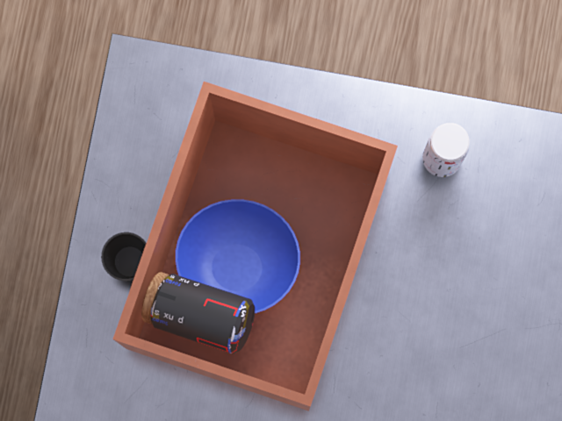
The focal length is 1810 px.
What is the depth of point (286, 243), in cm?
275.9
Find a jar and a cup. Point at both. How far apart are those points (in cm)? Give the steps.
Jar: at (446, 150), depth ≈ 271.6 cm
Cup: at (123, 255), depth ≈ 283.9 cm
Difference across the image ≈ 52.0 cm
Depth difference = 283.9 − 271.6 = 12.3 cm
Distance = √(difference across the image² + depth difference²) = √(52.0² + 12.3²) = 53.4 cm
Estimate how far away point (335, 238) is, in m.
2.842
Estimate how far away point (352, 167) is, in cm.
285.8
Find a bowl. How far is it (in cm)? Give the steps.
Position in the image: (240, 251)
Edges: (187, 223), (295, 276)
Size in pixels = √((295 − 187)² + (276 − 223)²) = 120 px
Physical size ≈ 18.4 cm
Distance from the camera = focal length × physical size / size in pixels = 1810 × 18.4 / 120 = 277.5 cm
